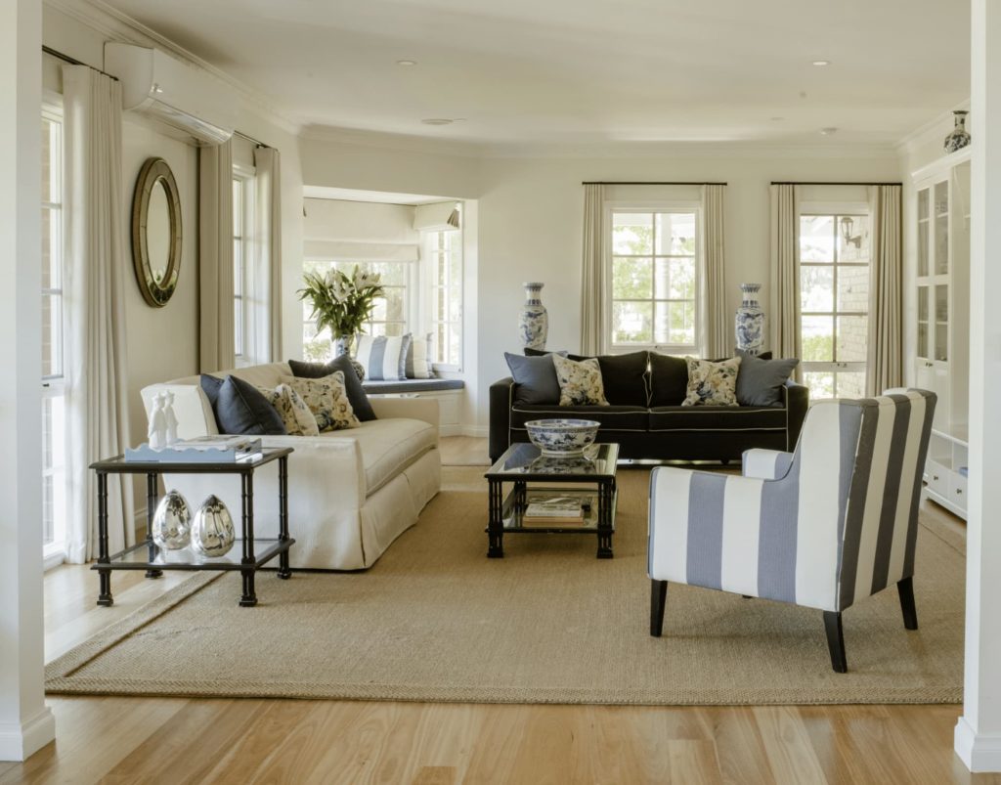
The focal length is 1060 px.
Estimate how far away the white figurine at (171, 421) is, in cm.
421.5
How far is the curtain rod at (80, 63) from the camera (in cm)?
479.7
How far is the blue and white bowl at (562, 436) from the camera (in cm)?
535.9
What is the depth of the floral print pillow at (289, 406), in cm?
509.8
